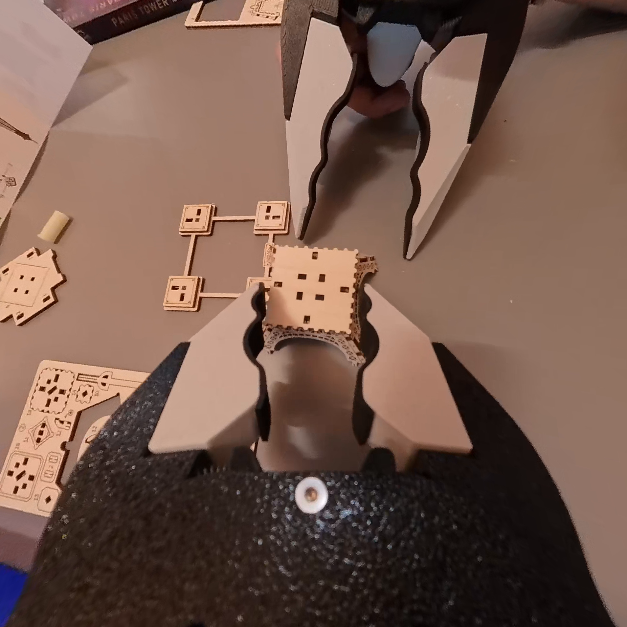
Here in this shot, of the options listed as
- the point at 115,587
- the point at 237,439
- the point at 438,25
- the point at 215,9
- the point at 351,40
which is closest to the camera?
the point at 115,587

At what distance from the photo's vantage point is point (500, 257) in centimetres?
16.6

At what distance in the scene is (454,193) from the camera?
0.594ft

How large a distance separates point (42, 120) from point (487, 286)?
15.86 inches

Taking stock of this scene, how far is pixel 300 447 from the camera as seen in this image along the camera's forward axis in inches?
6.06

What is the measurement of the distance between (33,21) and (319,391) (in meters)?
0.355

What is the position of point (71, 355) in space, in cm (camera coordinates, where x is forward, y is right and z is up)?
(18.9, -17.3, -3.0)

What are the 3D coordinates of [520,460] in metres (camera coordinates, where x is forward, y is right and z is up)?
(0.060, 0.047, -0.033)

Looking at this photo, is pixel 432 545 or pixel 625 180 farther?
pixel 625 180

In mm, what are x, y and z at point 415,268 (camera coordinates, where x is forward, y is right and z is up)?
(172, 66, 29)

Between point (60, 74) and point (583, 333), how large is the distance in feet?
1.442

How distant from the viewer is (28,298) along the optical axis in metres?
0.203

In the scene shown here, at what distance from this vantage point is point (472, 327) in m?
0.158

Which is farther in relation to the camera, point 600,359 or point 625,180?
point 625,180

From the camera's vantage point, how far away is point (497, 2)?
111 millimetres

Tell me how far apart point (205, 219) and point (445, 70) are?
165mm

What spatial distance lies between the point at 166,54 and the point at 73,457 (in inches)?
14.01

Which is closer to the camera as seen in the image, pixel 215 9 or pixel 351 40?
pixel 351 40

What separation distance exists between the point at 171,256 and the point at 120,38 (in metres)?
0.270

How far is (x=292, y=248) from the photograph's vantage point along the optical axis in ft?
0.486

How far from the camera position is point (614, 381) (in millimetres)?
141

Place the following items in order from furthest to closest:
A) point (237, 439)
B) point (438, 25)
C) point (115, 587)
point (438, 25) > point (237, 439) > point (115, 587)

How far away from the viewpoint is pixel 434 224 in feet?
0.583
